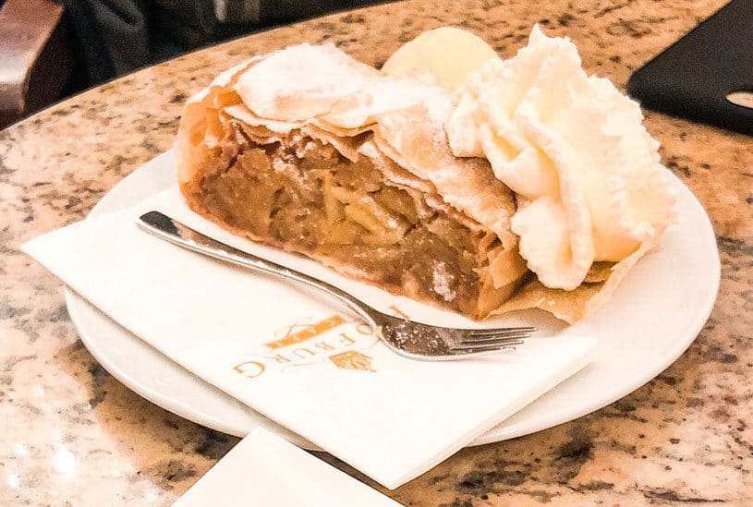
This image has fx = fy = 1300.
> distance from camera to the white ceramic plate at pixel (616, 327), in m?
Approx. 0.387 metres
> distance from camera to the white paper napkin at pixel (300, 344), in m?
Approx. 0.382 metres
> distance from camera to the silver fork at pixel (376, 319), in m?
Approx. 0.393 metres
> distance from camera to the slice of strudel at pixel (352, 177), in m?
Approx. 0.443 metres
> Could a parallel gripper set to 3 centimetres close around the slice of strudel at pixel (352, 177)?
No
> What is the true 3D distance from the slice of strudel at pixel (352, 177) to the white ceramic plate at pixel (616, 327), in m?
Approx. 0.109 metres
